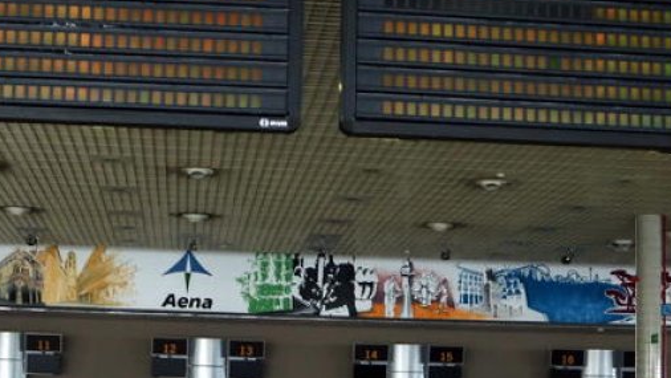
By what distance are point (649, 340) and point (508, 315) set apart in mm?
6392

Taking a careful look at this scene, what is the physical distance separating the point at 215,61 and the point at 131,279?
17604mm

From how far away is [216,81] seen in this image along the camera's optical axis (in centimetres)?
524

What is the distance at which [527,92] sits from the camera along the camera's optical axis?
536 centimetres

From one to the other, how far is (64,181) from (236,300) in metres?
6.99

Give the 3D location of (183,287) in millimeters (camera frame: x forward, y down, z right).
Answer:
(22628, 1403, -2174)

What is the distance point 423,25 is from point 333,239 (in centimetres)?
1570

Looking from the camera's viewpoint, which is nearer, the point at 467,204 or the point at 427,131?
the point at 427,131

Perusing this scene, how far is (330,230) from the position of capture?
1996cm

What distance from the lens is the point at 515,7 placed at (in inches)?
211

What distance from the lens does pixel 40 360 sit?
22.5 meters

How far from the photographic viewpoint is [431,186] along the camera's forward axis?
16056 mm

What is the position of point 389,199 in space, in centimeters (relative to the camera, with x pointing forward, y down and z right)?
(1715, 11, 58)

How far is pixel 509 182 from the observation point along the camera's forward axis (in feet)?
51.2

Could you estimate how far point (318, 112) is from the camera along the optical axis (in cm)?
1257

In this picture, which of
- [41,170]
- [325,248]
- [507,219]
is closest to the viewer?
[41,170]

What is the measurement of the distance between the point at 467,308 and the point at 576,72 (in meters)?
17.8

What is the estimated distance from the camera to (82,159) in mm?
14631

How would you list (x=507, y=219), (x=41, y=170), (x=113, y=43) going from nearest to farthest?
(x=113, y=43) < (x=41, y=170) < (x=507, y=219)

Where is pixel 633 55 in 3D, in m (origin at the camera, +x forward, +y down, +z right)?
(5.44, -0.46, 1.02)

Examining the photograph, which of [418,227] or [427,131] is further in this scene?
[418,227]

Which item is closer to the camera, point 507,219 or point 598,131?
point 598,131

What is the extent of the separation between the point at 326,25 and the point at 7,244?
43.6ft
